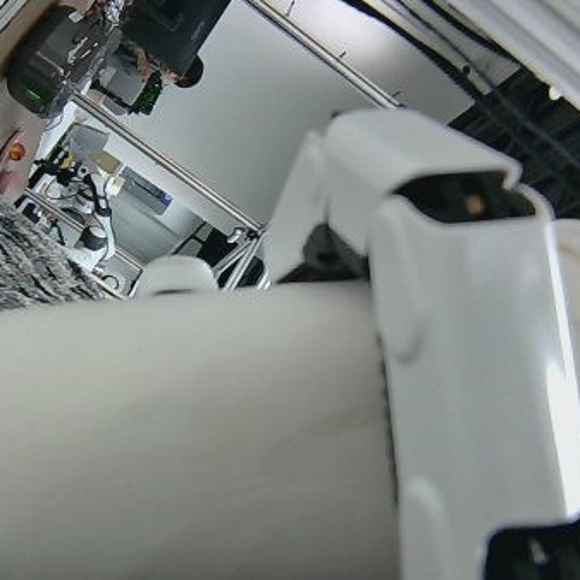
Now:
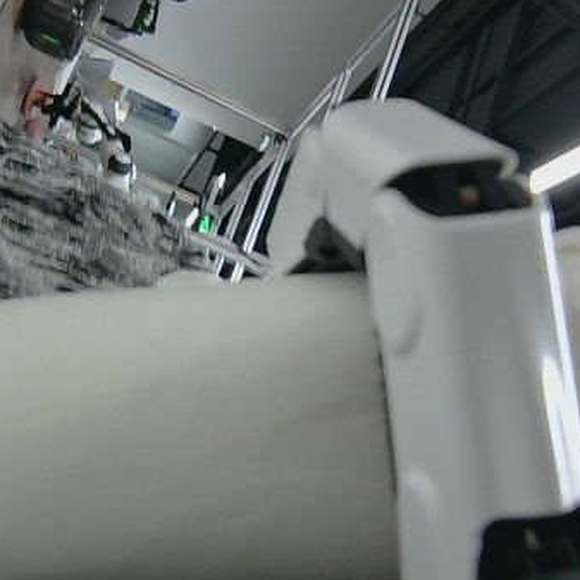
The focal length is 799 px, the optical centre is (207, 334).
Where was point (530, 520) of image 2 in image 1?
on the gripper
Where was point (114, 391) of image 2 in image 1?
moved
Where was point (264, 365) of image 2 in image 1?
moved
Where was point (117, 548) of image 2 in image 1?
moved
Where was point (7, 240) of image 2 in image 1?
out of view
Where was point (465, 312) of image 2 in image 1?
moved
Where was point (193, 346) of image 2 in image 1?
moved
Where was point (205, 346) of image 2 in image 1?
moved
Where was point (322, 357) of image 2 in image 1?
moved
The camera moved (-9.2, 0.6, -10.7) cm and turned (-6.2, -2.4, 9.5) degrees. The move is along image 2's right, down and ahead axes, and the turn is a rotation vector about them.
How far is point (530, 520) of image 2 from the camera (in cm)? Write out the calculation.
In image 1: it moves with the camera, so can't triangulate
Estimated depth ≈ 9.0 cm
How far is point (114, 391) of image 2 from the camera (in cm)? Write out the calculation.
In image 1: it moved, so can't triangulate
Estimated depth ≈ 11.6 cm
